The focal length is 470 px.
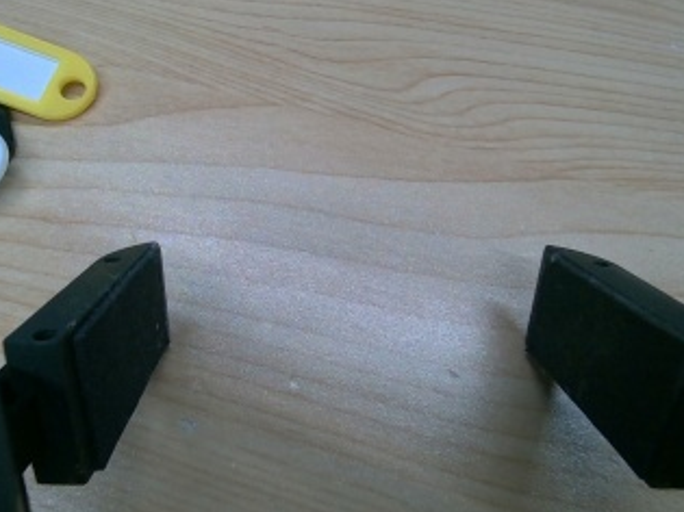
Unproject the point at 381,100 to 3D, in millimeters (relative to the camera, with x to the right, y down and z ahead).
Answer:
(11, -44, 134)

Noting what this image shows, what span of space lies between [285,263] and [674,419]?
7.5 centimetres

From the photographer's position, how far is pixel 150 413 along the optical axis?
93 mm

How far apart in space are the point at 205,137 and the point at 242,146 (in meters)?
0.011

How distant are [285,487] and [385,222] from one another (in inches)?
2.46

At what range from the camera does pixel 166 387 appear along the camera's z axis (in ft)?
0.313

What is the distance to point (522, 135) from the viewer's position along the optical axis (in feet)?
0.430

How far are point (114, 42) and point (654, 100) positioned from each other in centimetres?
16.0

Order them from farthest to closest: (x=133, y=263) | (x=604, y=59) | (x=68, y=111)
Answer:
(x=604, y=59) > (x=68, y=111) > (x=133, y=263)

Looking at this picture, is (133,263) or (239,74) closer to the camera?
(133,263)

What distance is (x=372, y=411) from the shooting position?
9.6cm

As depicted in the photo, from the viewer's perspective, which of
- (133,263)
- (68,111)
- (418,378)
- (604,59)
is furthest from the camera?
(604,59)

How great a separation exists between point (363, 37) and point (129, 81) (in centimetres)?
7.1

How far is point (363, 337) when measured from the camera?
0.103m

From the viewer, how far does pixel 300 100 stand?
13.2 centimetres

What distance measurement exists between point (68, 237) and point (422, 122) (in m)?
0.096

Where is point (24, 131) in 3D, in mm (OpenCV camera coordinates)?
(-87, -34, 122)

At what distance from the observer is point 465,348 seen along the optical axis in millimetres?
103

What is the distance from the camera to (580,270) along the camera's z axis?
0.264ft

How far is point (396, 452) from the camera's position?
0.093 meters

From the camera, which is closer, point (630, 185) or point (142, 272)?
point (142, 272)

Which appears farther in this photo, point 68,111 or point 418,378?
point 68,111

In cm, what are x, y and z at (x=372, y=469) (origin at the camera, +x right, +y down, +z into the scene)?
(0.6, 4.1, 9.2)
